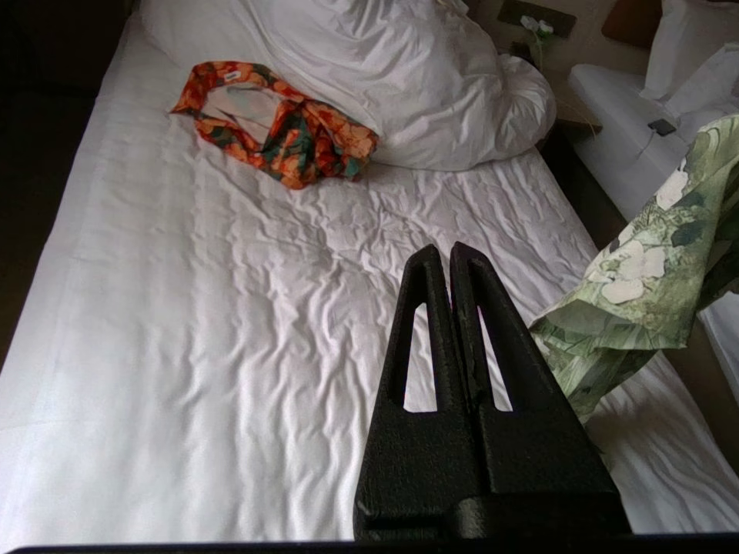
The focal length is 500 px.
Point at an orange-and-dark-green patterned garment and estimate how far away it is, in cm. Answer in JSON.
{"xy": [279, 129], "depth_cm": 104.5}
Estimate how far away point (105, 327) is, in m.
0.726
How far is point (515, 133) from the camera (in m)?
1.344
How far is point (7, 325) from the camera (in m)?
1.262
